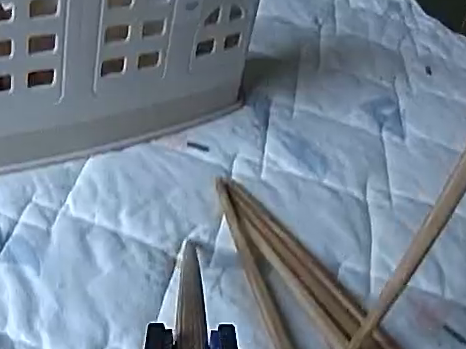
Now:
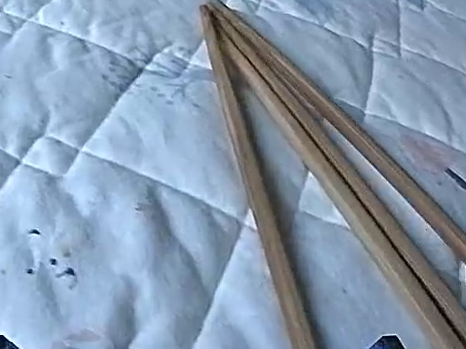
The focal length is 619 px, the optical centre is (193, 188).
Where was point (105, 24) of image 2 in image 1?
[133, 212]
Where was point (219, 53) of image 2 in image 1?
[242, 237]
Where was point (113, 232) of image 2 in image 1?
out of view
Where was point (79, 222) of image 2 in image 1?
out of view
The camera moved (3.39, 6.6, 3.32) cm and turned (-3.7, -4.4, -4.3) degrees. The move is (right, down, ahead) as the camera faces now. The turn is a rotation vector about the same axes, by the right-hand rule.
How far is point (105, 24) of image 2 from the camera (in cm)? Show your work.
Match in image 1: (133, 212)
Lens distortion: too large to triangulate
Depth ~ 27.8 cm
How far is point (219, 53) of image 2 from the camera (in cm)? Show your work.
Match in image 1: (242, 237)
Lens distortion: small
Without the rotation = (242, 237) rotated by (3.7, 4.4, 4.3) degrees = (288, 203)
Disparity in y = 203 - 53 = 150 px
Pixels from centre = 203 - 188 = 15 px
Depth = (focal length * move down - pixels from centre * move ahead) / disparity = (619 * 6.6 - 15 * 3.32) / 150 = (4085.4 - 49.8) / 150 = 4035.6 / 150 = 26.9 cm
